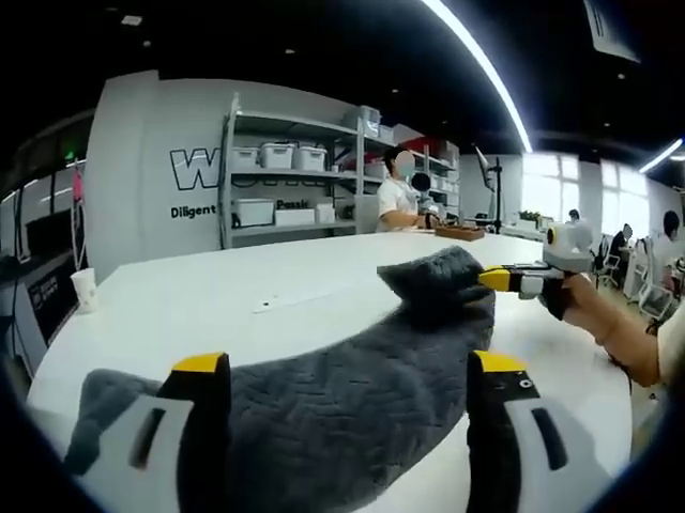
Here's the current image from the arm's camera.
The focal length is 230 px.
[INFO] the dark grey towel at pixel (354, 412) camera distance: 0.15m
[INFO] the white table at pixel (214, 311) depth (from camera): 0.34m
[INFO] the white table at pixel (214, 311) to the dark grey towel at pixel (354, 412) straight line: 0.30m
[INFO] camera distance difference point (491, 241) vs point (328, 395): 1.03m
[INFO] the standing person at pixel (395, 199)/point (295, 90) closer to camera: The standing person at pixel (395, 199)
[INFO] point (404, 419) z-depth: 0.14m
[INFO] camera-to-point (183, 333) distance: 0.26m
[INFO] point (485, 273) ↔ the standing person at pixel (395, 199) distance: 1.38m
